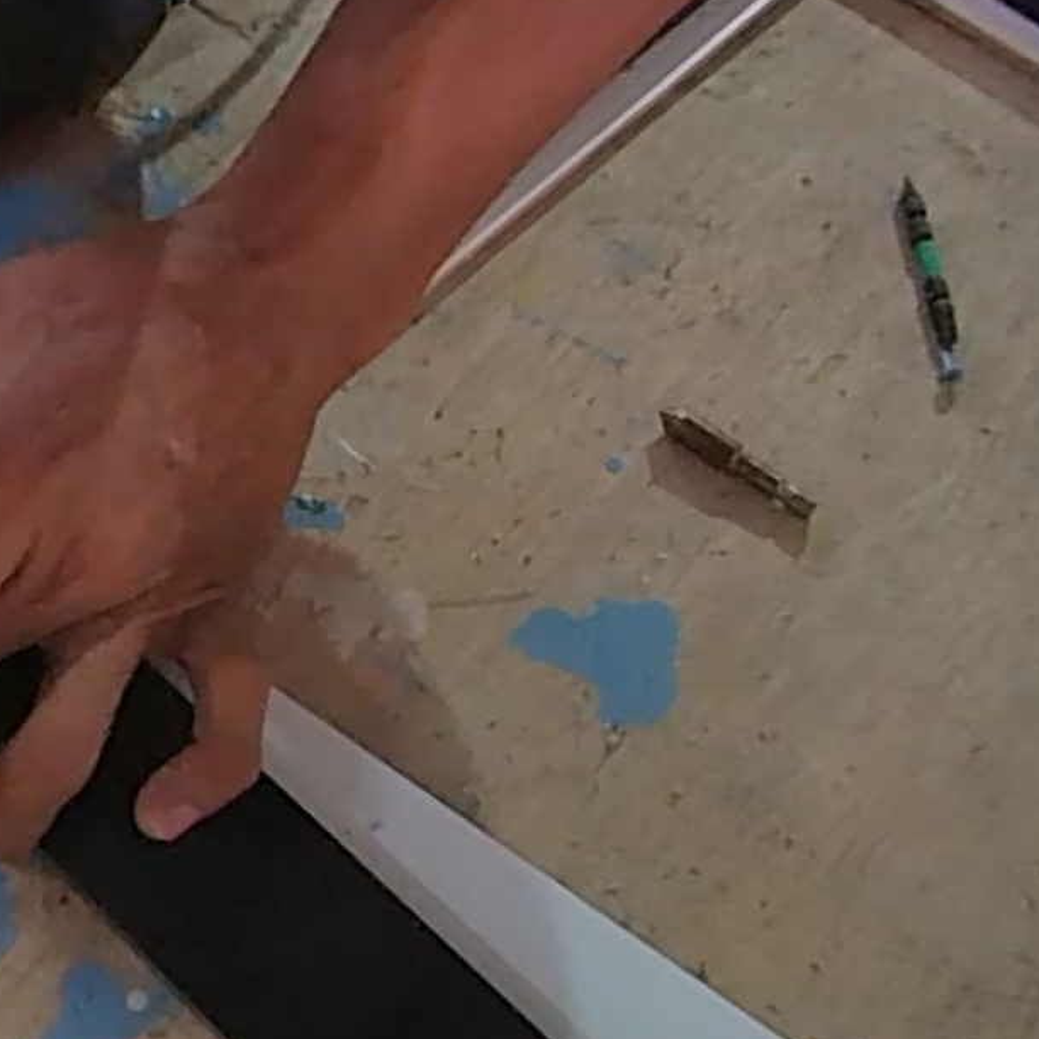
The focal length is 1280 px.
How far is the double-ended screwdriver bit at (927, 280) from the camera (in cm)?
38.1
